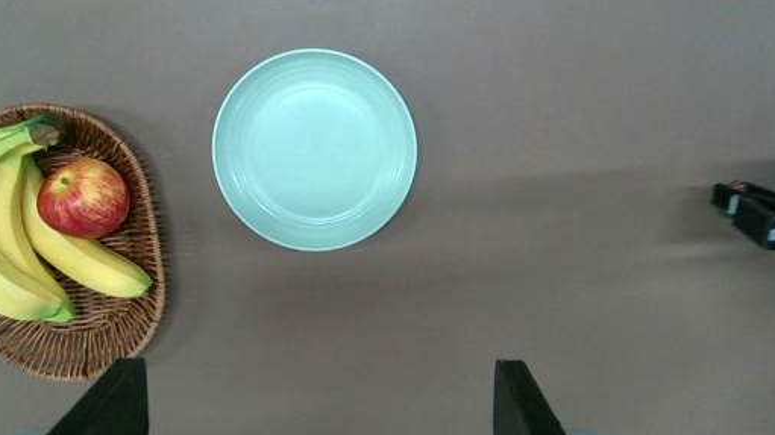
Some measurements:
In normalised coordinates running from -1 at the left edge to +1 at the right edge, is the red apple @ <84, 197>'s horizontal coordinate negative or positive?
negative
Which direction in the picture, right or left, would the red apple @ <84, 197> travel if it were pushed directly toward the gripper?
right
